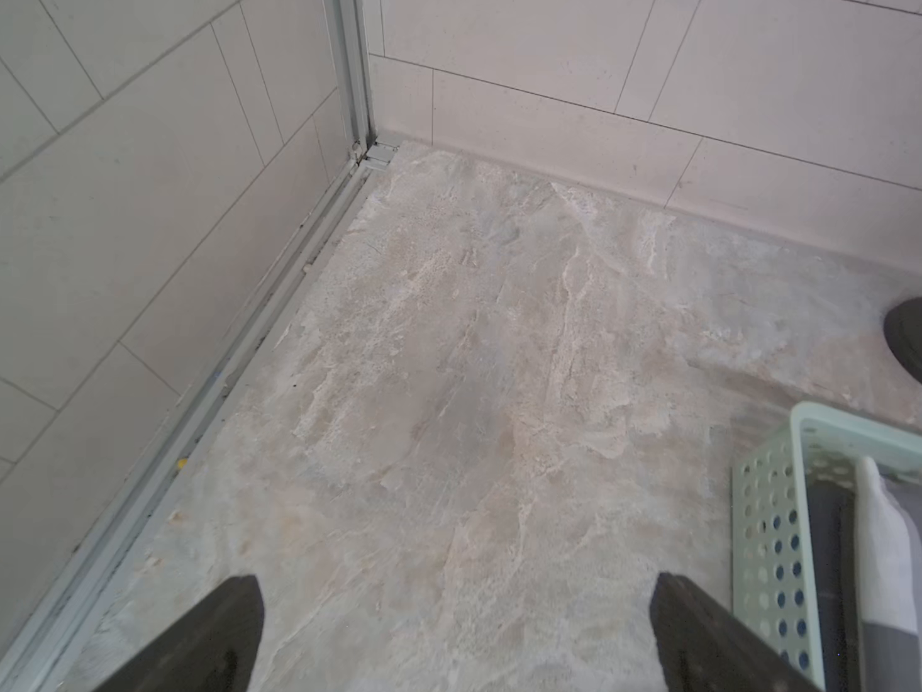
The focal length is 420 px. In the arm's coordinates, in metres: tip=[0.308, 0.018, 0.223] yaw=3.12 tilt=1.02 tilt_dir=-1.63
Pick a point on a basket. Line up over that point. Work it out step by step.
Basket: pixel (767, 528)
Where the gripper would land: (443, 604)
Error right in the image ≈ 0.209 m
Error up in the image ≈ 0.039 m
Image right, in the arm's axes = (cos(yaw), sin(yaw)) = (cos(3.12), sin(3.12)) = (-1.000, 0.022)
Image up, in the arm's axes = (-sin(yaw), cos(yaw)) = (-0.022, -1.000)
Move = error right · image right + error up · image up = 0.209 · (-1.000, 0.022) + 0.039 · (-0.022, -1.000) = (-0.210, -0.034) m
Target = tip + move = (0.308, 0.018) + (-0.210, -0.034) = (0.098, -0.016) m
Length of the move = √((-0.210)² + (-0.034)²) = 0.213 m
Lined up before the move (within 0.02 m)? 0.213 ≥ 0.02, so no
